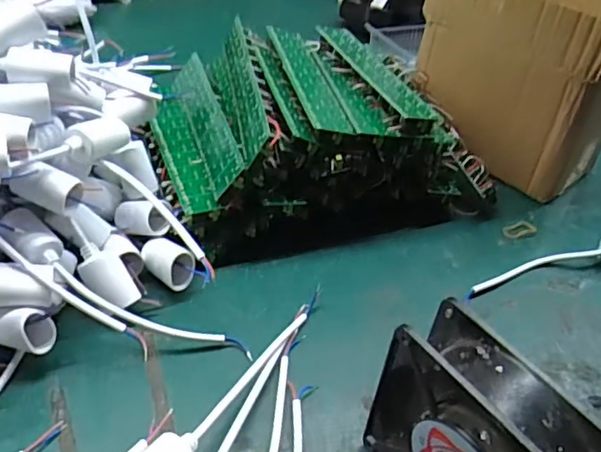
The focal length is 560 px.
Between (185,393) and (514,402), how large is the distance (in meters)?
0.212

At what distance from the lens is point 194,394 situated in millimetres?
376

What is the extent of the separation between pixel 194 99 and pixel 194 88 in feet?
0.042

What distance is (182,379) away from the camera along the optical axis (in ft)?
1.263

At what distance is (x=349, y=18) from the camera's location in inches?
34.81

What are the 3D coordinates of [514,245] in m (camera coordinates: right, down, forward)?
(0.197, 0.018, 0.519)

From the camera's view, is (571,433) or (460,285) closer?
(571,433)

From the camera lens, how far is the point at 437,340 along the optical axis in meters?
0.303

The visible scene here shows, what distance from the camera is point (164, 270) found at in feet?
1.396

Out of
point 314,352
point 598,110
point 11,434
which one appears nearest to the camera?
point 11,434

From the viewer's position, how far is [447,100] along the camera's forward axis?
0.588 m

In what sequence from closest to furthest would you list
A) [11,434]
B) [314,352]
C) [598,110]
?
[11,434] < [314,352] < [598,110]

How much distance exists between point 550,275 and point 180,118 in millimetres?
370

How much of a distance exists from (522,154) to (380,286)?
217mm

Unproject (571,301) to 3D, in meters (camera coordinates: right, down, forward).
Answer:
(0.226, 0.063, 0.473)

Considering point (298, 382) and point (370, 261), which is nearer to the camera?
point (298, 382)

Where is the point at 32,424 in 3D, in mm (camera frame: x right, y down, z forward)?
(-167, 123, 352)

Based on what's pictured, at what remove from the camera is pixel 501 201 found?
0.566 metres

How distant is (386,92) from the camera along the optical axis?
48.9 centimetres

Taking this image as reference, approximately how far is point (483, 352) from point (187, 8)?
0.851 m

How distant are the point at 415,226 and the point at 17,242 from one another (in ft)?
1.136

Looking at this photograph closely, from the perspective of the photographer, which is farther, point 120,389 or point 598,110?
point 598,110

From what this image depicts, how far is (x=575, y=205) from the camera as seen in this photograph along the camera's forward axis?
575mm
